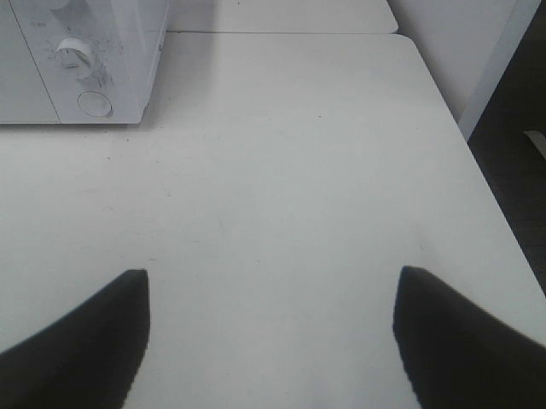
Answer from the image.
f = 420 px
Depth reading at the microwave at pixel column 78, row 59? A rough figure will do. 43 cm
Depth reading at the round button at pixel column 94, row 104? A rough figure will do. 49 cm
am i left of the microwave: no
